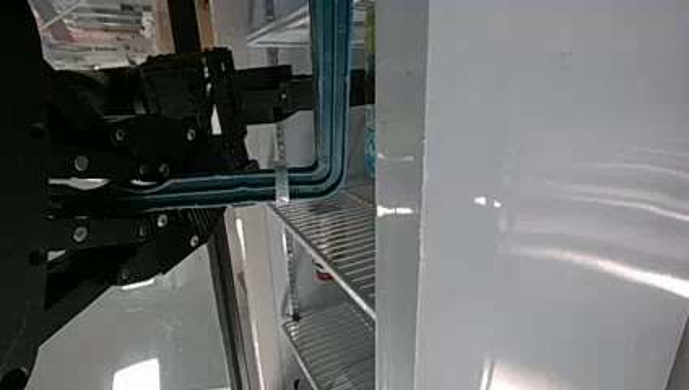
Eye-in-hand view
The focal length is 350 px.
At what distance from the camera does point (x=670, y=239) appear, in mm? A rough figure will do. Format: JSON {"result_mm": 375}
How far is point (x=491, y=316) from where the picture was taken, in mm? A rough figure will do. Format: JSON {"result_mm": 246}
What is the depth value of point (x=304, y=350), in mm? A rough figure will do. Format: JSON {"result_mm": 716}
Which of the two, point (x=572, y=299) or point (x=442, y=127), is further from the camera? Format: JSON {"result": "point (x=572, y=299)"}
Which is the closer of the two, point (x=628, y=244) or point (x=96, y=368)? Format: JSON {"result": "point (x=628, y=244)"}
